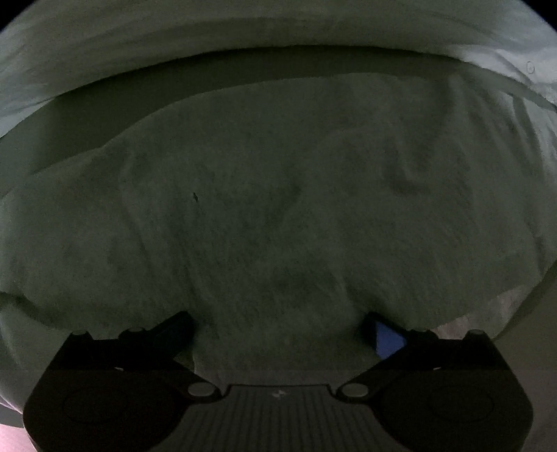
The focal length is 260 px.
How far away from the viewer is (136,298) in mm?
146

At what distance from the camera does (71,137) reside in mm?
181

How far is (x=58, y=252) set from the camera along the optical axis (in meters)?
0.15

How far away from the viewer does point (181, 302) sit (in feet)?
0.47
